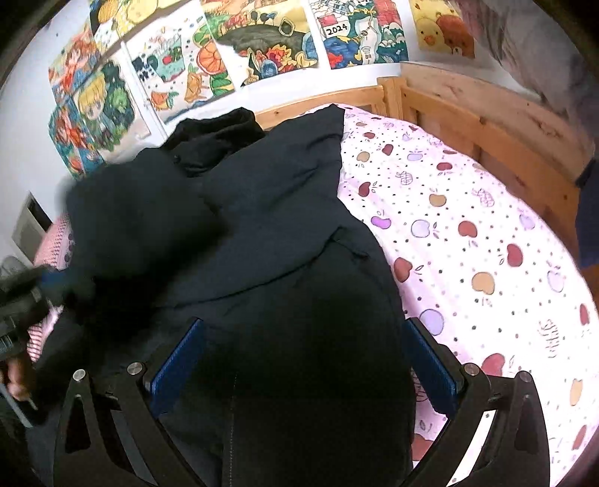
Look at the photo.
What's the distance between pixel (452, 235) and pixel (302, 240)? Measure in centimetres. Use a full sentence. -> In the real scene, pixel (452, 235) and pixel (302, 240) are separated by 11.6 centimetres, point to point.
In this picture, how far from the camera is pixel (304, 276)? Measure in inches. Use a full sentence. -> In this image, the depth of pixel (304, 276) is roughly 6.5 inches.
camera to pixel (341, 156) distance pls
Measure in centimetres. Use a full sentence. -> From the viewpoint of this photo, pixel (341, 156) is 25.3 centimetres away.
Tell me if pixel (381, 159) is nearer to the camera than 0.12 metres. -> No
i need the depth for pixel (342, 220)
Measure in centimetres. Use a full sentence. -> The camera is separated from pixel (342, 220) by 18.6 centimetres.
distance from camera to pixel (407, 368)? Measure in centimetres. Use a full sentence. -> From where the picture was taken, pixel (407, 368) is about 10.3 centimetres away.
